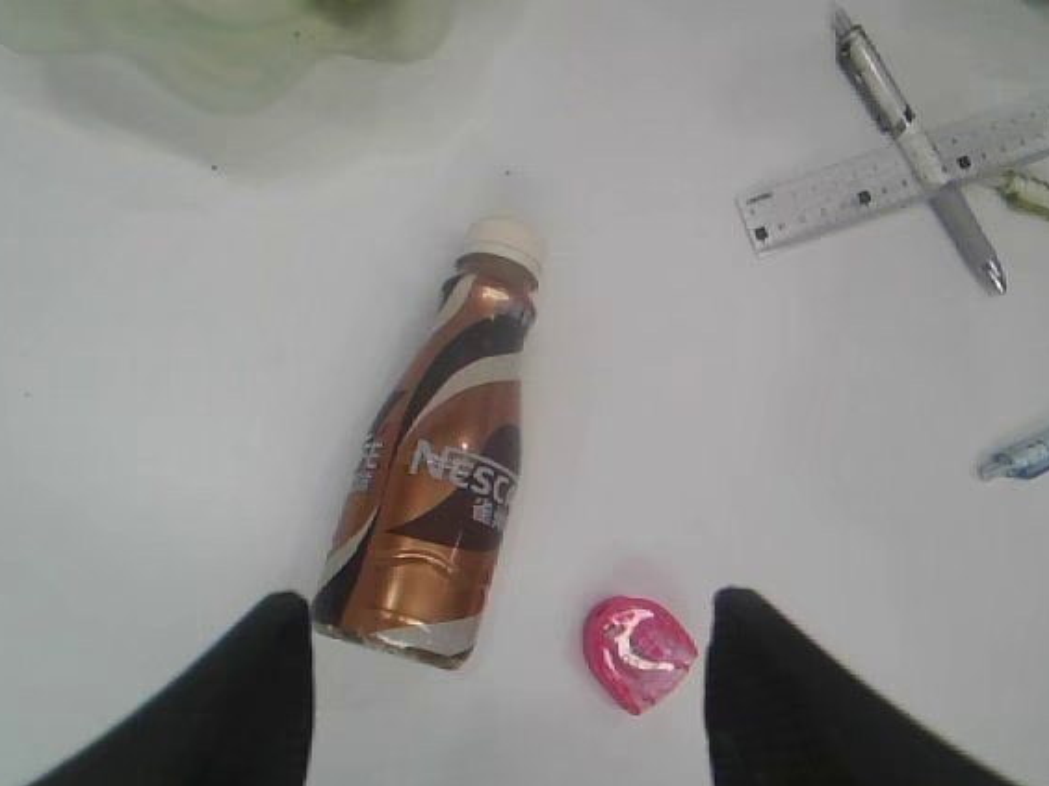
[request] What's the grasp width for the pink pencil sharpener?
Options: 0.079 metres | 0.042 metres
[reply] 0.042 metres
[request] I need the length of the coffee bottle.
Options: 0.018 metres | 0.038 metres | 0.078 metres | 0.162 metres
[reply] 0.162 metres
[request] distance from camera to the coffee bottle?
Options: 0.646 metres | 0.299 metres
[reply] 0.299 metres
[request] How far would I have to move to get from the coffee bottle at [439, 502] to the pink pencil sharpener at [639, 653] in a straight line?
Options: 0.106 metres | 0.038 metres | 0.177 metres | 0.063 metres
[reply] 0.106 metres
[request] How wide is the coffee bottle from the gripper's point of view?
Options: 0.088 metres | 0.031 metres | 0.150 metres | 0.052 metres
[reply] 0.052 metres
[request] Depth of the pink pencil sharpener from the viewer?
Options: 0.662 metres | 2.422 metres | 0.346 metres | 1.266 metres
[reply] 0.346 metres
